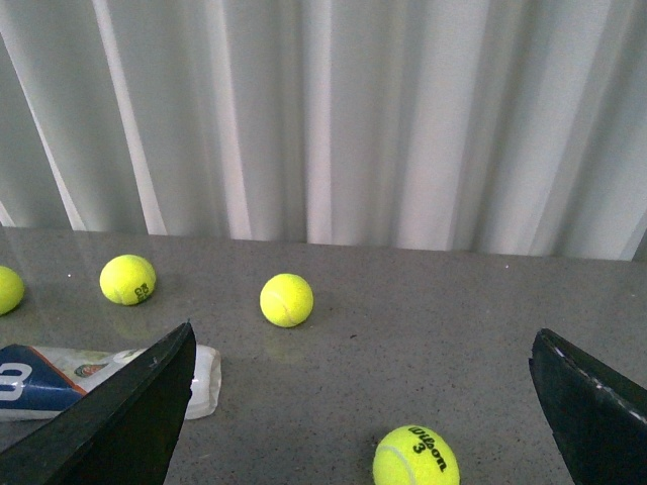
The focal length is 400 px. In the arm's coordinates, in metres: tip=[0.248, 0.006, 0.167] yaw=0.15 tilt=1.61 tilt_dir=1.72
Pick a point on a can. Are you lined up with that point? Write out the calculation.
Can: pixel (41, 379)
Where the gripper would land if lowered vertically: below the picture
Error right in the picture ≈ -0.267 m
Error up in the picture ≈ 0.181 m
Picture right, in the arm's axes = (cos(yaw), sin(yaw)) = (cos(0.15), sin(0.15)) = (0.989, 0.149)
Picture up, in the arm's axes = (-sin(yaw), cos(yaw)) = (-0.149, 0.989)
Move = error right * picture right + error up * picture up = -0.267 * (0.989, 0.149) + 0.181 * (-0.149, 0.989) = (-0.291, 0.139) m
Goal = tip + move = (0.248, 0.006) + (-0.291, 0.139) = (-0.043, 0.145) m
Distance to move = sqrt((-0.291)^2 + 0.139^2) = 0.322 m
Lined up (within 0.02 m)? 0.322 >= 0.02, so no
